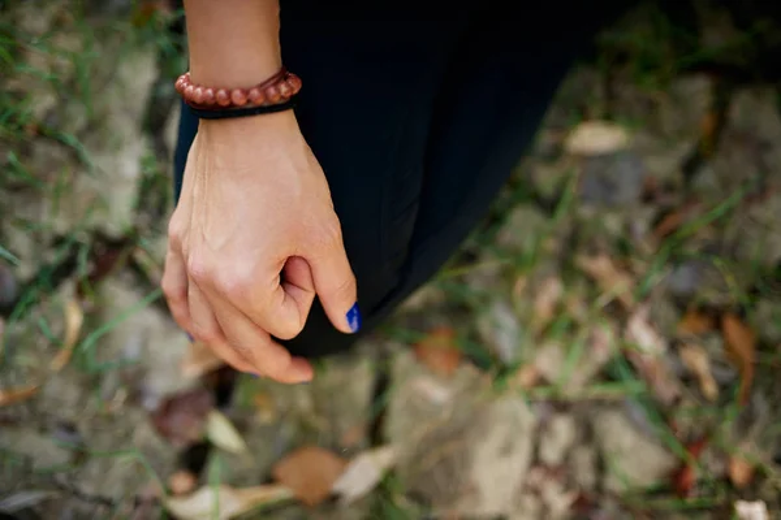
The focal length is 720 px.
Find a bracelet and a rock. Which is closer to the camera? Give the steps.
Bracelet: pixel (240, 98), depth ≈ 38.1 cm
Rock: pixel (629, 453), depth ≈ 65.6 cm
Comparison: 38.1 < 65.6
Answer: bracelet
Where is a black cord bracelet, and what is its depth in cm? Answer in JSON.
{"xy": [241, 111], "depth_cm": 38.3}
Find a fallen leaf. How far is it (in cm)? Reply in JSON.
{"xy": [651, 356], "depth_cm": 68.2}
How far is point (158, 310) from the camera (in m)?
0.635
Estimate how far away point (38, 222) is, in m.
0.630
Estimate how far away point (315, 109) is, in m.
0.450
